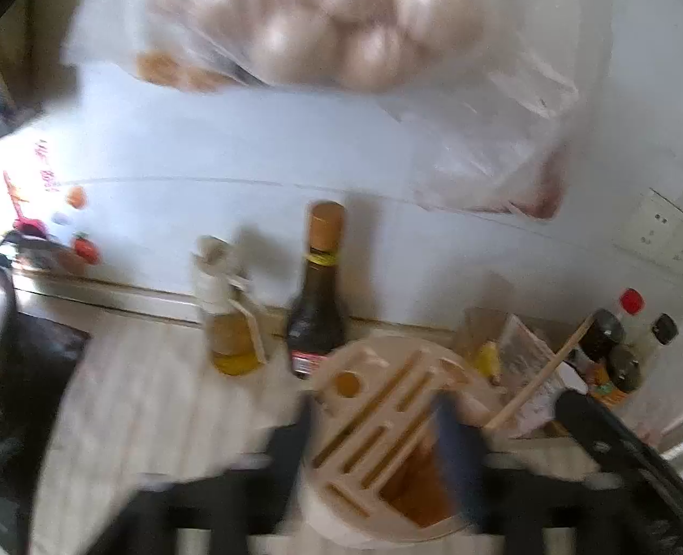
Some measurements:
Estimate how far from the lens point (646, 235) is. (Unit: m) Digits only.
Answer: 0.275
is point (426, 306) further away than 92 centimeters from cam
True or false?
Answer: False.
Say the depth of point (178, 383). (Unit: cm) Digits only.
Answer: 39.3
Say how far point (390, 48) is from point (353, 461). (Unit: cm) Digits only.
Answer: 22.0
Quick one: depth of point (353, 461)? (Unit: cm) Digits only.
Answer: 17.0
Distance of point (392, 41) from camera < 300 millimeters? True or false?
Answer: True.
